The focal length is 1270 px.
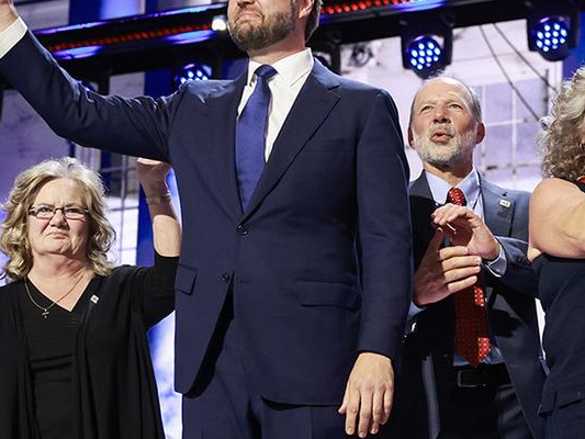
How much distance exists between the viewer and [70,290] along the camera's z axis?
334 centimetres

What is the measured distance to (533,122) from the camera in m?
5.55

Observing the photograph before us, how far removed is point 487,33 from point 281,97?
344 cm

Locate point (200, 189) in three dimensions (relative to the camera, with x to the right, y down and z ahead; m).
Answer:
(-0.17, -0.06, 2.39)

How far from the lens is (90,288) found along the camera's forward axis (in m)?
3.33

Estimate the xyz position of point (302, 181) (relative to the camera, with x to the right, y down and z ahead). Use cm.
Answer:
(2, -7, 233)

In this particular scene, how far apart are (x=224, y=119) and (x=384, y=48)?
3.51 meters

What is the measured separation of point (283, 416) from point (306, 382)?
0.07 metres

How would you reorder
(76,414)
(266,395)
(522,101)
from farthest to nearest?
(522,101) > (76,414) > (266,395)

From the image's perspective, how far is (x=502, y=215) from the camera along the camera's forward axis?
127 inches

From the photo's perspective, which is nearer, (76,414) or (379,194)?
(379,194)

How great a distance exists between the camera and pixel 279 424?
2.25 metres

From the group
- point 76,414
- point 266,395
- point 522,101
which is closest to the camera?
point 266,395

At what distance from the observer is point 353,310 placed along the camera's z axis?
234cm

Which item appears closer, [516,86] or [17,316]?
[17,316]

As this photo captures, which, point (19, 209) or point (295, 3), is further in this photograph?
point (19, 209)

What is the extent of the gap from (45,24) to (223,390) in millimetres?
4516

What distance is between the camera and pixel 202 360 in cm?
228

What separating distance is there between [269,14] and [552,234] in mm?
691

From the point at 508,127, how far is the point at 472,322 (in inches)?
107

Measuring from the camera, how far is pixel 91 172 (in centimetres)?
350

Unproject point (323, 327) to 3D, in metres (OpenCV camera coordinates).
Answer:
(0.06, 0.20, 2.29)

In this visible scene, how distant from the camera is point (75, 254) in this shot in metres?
3.39
